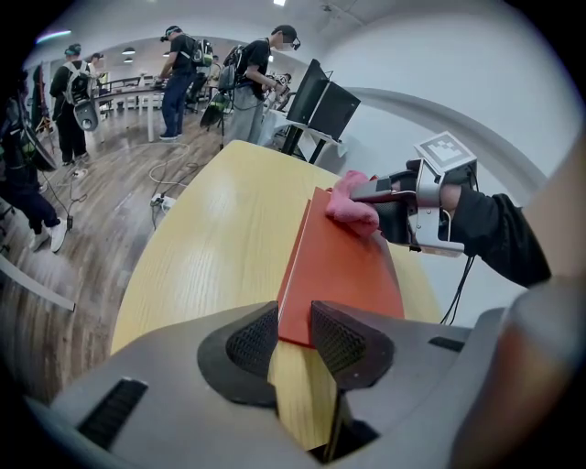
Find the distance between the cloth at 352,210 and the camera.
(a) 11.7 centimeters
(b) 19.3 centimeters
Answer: b
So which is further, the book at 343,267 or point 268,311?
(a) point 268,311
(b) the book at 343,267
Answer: b
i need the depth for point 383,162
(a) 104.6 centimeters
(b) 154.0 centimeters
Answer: a
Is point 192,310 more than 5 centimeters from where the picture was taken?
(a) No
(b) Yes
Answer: b
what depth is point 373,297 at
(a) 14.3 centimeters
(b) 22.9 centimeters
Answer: a
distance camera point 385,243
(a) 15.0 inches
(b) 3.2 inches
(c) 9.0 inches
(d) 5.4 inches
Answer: c
